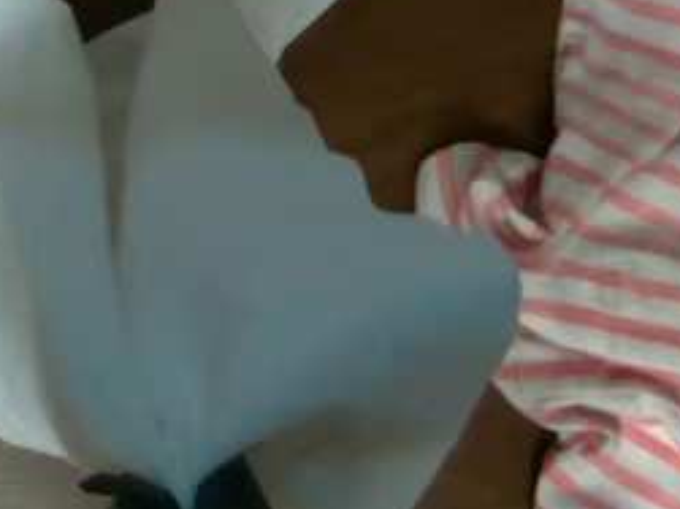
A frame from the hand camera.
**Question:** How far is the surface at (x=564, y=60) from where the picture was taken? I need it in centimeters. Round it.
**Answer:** 46 centimeters

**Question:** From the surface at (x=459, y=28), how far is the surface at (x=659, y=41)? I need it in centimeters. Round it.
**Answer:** 10 centimeters

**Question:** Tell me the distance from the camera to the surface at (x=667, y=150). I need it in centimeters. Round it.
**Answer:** 46 centimeters

